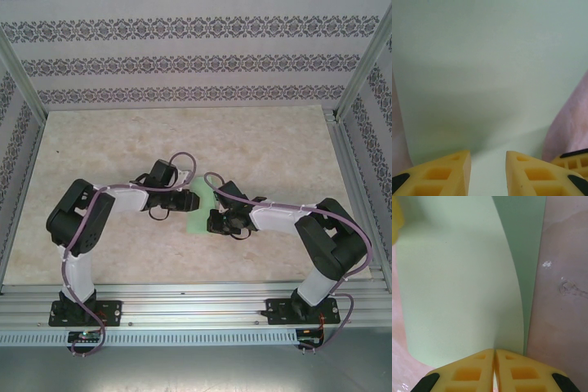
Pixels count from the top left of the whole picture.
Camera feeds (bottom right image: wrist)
> Distance from camera: which is greater, the spot at (393, 347) or the spot at (556, 341)?
A. the spot at (393, 347) B. the spot at (556, 341)
A
> The table at (586, 335) is how far from the spot at (446, 266)?
A. 3.1 inches B. 1.5 inches
A
> Is the table at (586, 335) less than 4 inches away from where the picture was taken?
A. No B. Yes
B
